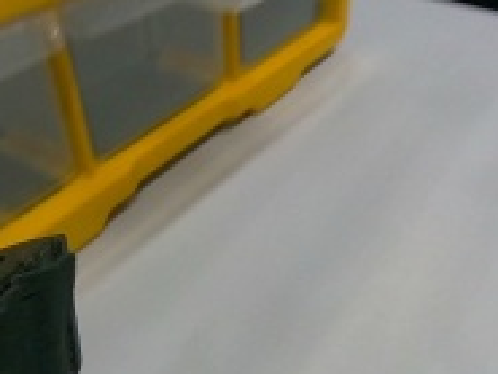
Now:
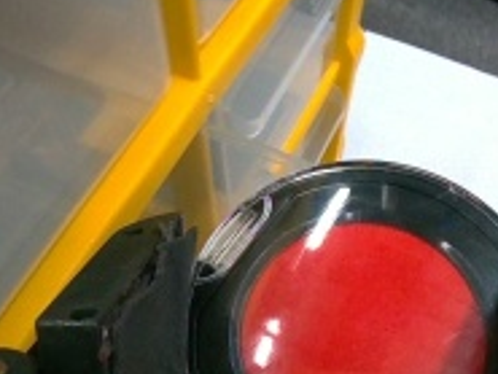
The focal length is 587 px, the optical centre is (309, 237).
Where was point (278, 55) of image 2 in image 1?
out of view
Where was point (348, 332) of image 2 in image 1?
out of view
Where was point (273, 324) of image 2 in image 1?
out of view
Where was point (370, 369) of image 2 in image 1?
out of view
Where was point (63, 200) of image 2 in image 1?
out of view
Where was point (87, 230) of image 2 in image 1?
out of view
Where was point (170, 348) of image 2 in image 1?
on the gripper
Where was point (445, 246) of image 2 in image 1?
out of view
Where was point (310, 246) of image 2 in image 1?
out of view
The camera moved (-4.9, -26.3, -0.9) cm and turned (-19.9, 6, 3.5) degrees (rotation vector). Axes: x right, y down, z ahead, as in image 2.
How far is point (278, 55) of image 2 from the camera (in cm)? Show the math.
In image 1: out of view, so can't triangulate
Estimated depth ≈ 17.8 cm
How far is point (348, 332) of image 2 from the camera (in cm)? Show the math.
In image 1: out of view, so can't triangulate
Estimated depth ≈ 8.5 cm
